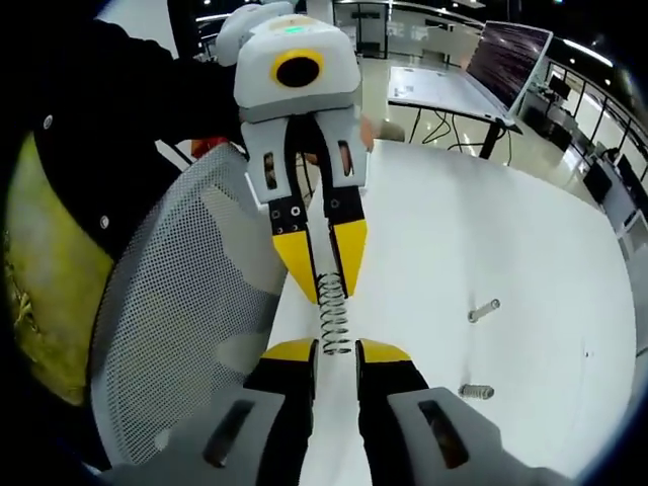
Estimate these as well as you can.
Input: depth from camera for the point at <416, 308>
Output: Approximately 24.6 cm.
Input: I want to know how far the point at <398, 307> is from the point at <291, 350>.
Output: Approximately 19.0 cm.
Input: Kindly provide the distance between the point at <403, 318> and the point at <409, 245>.
Output: Approximately 10.7 cm.
Input: i need the depth for the point at <291, 350>
Output: Approximately 9.0 cm.
